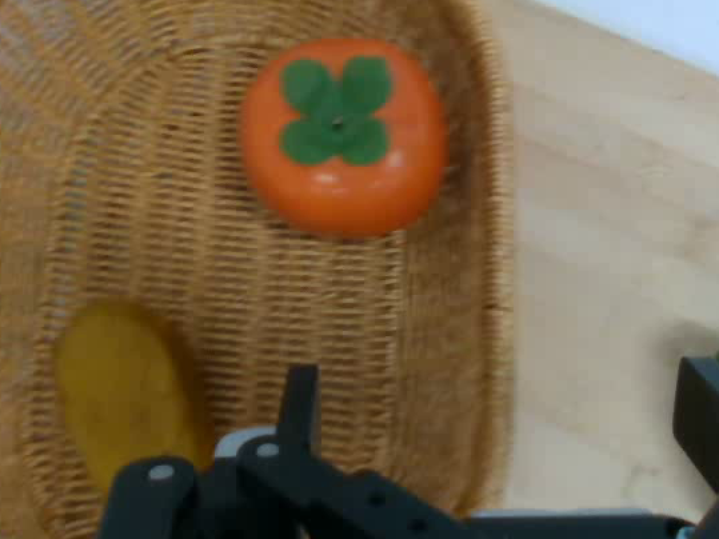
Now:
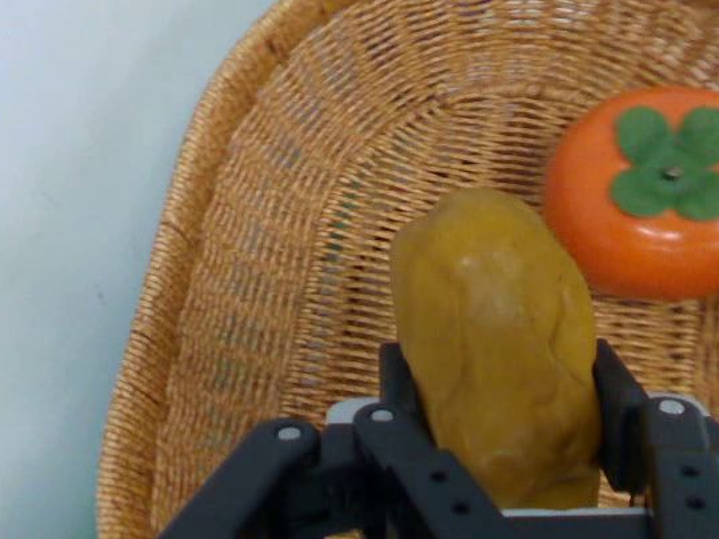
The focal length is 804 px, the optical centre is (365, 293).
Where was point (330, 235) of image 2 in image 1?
[67, 194]
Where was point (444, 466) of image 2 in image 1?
on the gripper
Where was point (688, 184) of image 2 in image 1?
[351, 132]
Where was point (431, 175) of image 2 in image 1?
[161, 128]
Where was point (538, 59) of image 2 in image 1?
[255, 8]
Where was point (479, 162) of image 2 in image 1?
[206, 113]
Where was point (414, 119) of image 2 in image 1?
[142, 73]
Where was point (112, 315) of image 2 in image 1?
out of view
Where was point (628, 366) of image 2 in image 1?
[346, 299]
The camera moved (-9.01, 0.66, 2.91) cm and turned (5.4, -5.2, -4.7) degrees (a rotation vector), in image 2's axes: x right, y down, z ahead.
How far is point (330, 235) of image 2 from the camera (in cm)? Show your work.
Same point in image 1: (67, 194)
Lens distortion: small
With the camera's turn undone = (67, 194) rotated by (-5.4, 5.2, 4.7) degrees = (155, 252)
Disparity in x = 155 − 330 = -175 px
Pixels from centre = 155 − 365 = -210 px
Depth = (focal length × move right − pixels from centre × move ahead) / disparity = (804 × (-9.01) − (-210) × 2.91) / (-175) = (-7244.04 − (-611.1)) / (-175) = -6632.94 / (-175) = 37.9 cm
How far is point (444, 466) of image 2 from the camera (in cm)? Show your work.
Same point in image 1: it moves with the camera, so can't triangulate
Estimated depth ≈ 12.1 cm
